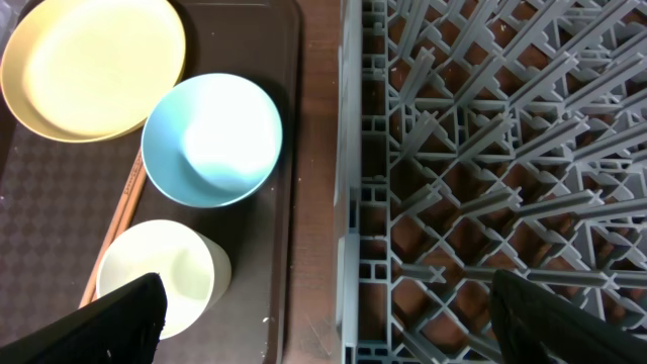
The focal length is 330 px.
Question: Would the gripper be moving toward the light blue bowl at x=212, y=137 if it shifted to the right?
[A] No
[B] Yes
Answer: A

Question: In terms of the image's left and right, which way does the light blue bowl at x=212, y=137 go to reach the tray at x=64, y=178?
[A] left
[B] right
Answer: A

